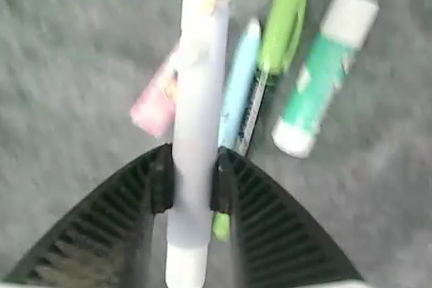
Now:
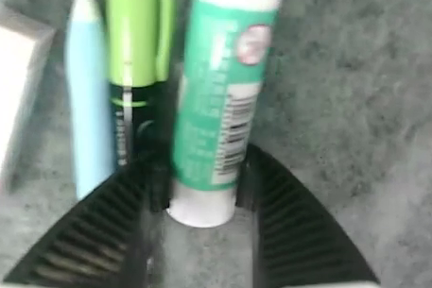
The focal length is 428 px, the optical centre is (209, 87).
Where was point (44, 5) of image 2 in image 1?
hidden
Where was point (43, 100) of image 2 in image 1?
hidden
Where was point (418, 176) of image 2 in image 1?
[394, 137]
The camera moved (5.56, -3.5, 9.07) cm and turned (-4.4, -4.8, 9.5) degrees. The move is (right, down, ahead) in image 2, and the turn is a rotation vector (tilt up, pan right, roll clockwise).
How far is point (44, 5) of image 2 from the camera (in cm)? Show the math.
Same point in image 1: hidden, so can't triangulate
Depth by eye ≈ 11.1 cm
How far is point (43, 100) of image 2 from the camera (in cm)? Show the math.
Same point in image 1: hidden, so can't triangulate
Depth by eye ≈ 12.2 cm
